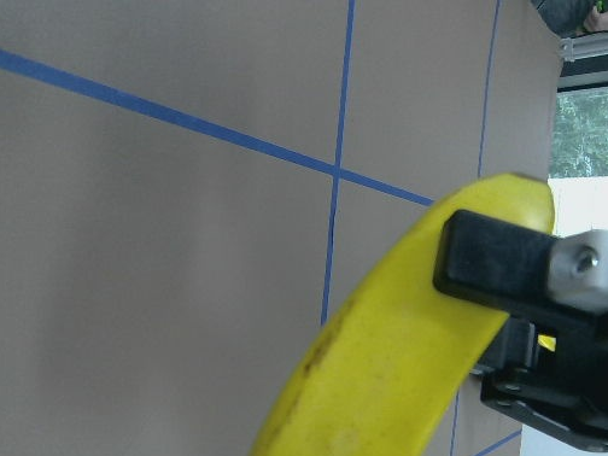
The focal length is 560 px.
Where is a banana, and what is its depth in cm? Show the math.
Pixel: (352, 421)
Edge pixels: (311, 346), (443, 413)
Size in pixels = √((443 − 311)² + (413 − 346)²) = 148 px
True size ≈ 4.3 cm
Distance = focal length × true size / size in pixels = 560 × 4.3 / 148 = 16.3 cm
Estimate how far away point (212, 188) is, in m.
0.436
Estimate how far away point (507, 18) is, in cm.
87.4
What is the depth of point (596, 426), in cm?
21.1
